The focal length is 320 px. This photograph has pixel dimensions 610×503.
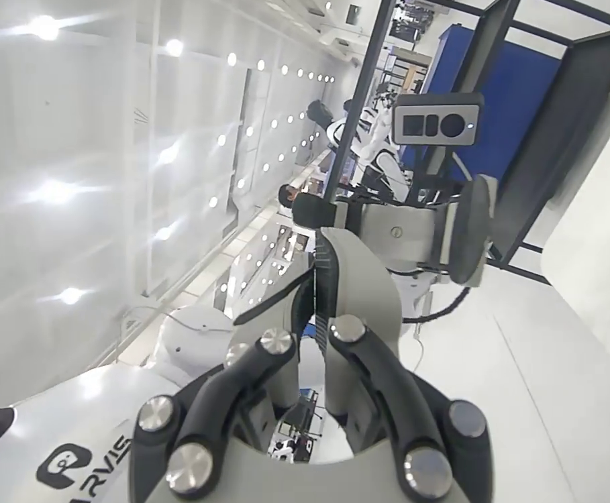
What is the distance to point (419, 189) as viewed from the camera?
0.30 metres

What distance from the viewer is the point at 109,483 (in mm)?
214

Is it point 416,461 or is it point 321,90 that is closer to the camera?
point 416,461

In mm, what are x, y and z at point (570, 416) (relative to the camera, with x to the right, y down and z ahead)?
(940, 582, 1069)

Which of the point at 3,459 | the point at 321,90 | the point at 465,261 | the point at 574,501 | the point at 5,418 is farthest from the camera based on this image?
the point at 321,90

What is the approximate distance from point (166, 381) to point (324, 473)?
1.108 ft

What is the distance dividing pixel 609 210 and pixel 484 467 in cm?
52.7

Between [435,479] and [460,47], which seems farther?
[460,47]

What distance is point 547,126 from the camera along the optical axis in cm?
113.5

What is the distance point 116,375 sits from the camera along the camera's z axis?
0.34 m

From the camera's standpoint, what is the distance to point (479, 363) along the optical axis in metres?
1.75

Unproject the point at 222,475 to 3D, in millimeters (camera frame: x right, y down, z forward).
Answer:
(-15, 43, 59)

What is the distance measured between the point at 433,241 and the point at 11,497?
1.116 feet

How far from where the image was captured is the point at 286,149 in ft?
24.41

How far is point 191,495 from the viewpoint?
54 millimetres

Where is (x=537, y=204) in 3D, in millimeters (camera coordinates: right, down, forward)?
(781, -155, 1046)

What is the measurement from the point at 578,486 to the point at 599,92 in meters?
1.22

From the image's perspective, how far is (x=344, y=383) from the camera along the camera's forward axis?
0.291ft

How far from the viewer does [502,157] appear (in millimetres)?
1388

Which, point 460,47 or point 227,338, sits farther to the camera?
point 460,47

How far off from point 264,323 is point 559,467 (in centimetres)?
148.4

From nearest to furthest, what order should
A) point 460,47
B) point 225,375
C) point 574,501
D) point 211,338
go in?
point 225,375, point 211,338, point 574,501, point 460,47

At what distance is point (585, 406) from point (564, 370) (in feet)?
0.55
